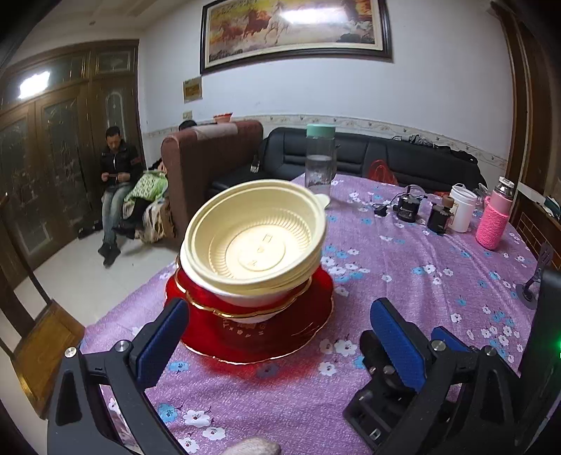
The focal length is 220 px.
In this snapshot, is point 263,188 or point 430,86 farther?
point 430,86

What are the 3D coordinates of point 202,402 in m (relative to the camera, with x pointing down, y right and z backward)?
(0.161, -0.075, -0.150)

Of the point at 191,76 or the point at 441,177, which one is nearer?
the point at 441,177

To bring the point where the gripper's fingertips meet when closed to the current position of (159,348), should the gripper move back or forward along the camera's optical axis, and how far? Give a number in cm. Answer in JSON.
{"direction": "back", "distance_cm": 6.0}

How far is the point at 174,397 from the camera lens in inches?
5.87

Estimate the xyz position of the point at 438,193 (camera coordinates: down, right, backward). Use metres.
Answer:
(-0.257, 0.951, -1.024)

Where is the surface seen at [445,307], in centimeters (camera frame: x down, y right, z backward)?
(10.9, 24.9, -24.2)

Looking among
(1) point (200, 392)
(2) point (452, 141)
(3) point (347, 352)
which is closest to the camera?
(1) point (200, 392)

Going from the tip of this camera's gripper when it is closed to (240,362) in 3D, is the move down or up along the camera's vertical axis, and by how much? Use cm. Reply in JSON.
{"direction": "down", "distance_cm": 7.8}

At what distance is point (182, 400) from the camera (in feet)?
0.48

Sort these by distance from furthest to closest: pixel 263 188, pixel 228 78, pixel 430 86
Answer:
pixel 228 78
pixel 430 86
pixel 263 188

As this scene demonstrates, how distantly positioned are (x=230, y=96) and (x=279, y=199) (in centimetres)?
213.0

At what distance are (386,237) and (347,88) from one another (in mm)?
1581

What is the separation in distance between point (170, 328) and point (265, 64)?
215.5cm

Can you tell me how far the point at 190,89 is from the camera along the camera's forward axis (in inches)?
75.21

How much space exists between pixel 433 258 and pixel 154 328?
443 millimetres

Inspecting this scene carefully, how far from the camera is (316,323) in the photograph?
209 millimetres

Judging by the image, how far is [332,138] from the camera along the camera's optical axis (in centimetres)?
44.5

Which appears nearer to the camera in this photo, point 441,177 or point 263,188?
point 263,188

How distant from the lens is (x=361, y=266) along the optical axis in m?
0.34

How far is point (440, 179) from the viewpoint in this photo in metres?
1.19

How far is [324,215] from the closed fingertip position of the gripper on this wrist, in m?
0.10

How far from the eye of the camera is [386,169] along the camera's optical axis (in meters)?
0.97

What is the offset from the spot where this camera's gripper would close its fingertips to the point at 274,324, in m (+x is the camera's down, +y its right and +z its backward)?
(0.071, -0.008, -0.112)

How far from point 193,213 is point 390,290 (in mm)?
1362

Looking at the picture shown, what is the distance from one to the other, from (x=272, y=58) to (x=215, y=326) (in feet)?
6.89

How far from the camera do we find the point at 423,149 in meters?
1.24
